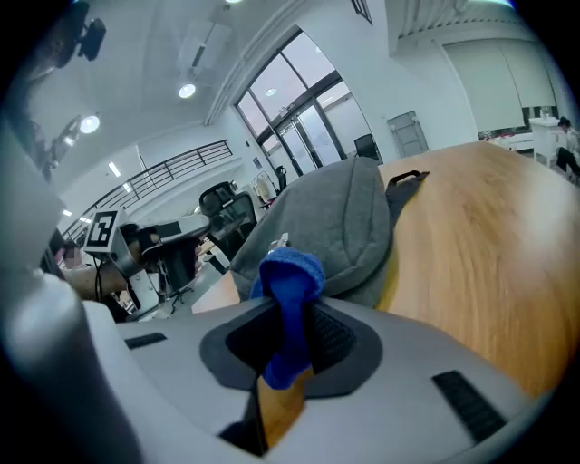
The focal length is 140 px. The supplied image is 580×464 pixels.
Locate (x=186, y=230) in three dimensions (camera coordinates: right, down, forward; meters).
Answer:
(-0.150, 0.004, 0.169)

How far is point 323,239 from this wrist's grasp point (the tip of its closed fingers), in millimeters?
99

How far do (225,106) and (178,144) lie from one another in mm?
2266

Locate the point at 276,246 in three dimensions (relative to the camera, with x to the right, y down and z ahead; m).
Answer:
(-0.024, 0.033, 0.232)

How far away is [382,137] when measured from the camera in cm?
236.6

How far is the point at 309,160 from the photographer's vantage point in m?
4.106

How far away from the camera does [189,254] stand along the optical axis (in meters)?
0.184

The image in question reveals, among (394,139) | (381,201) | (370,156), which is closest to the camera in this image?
(381,201)

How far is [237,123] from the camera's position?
4.151 meters

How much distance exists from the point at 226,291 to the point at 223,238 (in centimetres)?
72.1

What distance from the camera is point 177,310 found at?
2144 mm

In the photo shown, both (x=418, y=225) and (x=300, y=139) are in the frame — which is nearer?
(x=418, y=225)

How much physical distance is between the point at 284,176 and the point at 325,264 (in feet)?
7.634

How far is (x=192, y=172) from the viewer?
3.851m

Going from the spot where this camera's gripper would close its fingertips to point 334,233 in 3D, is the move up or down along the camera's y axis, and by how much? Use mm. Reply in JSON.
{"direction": "up", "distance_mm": 46}

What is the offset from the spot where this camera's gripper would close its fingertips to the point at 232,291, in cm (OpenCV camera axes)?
(-16.1, 12.9, 24.9)

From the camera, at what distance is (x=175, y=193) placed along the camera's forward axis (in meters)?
3.562

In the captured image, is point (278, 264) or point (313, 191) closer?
point (278, 264)

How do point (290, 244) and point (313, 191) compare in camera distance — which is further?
point (313, 191)

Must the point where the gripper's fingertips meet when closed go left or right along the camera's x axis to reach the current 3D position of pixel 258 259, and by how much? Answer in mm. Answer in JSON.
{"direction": "left", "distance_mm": 53}

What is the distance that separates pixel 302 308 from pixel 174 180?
5244 millimetres

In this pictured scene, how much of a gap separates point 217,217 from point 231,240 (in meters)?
0.233

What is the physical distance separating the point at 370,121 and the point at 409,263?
11.793 ft

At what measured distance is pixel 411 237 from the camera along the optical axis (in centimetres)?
19.4

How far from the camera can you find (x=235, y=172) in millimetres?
5405

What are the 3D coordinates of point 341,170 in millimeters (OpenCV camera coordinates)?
(107, -122, 271)

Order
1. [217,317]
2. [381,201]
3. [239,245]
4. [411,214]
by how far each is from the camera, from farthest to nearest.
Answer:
[239,245], [411,214], [381,201], [217,317]
